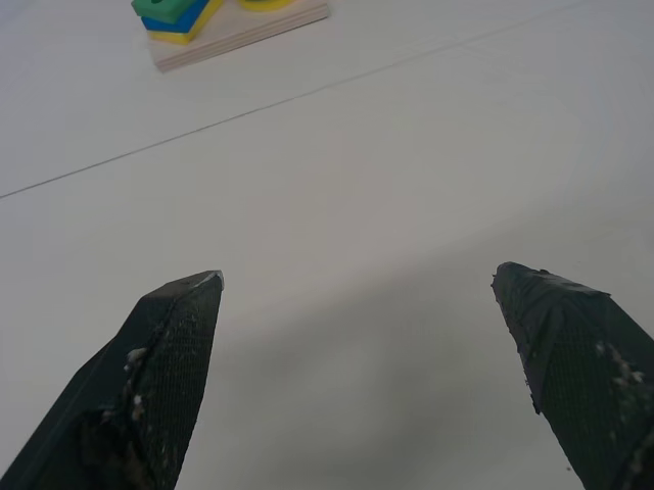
<question>How far does the spot at pixel (228, 40) sit from the spot at pixel (402, 77)?
(A) 58 millimetres
(B) 125 millimetres
(C) 589 millimetres
(D) 271 millimetres</question>
<answer>B</answer>
<question>Guess how far the spot at pixel (228, 40) is from the lens.
(A) 280 millimetres
(B) 975 millimetres
(C) 522 millimetres</question>
<answer>A</answer>
<question>depth from camera for the spot at pixel (240, 143)
(A) 463 millimetres
(B) 865 millimetres
(C) 248 millimetres
(D) 133 millimetres</question>
<answer>C</answer>
<question>Guess how far the spot at pixel (191, 124) is from the lens.
(A) 263 millimetres
(B) 134 millimetres</question>
<answer>A</answer>
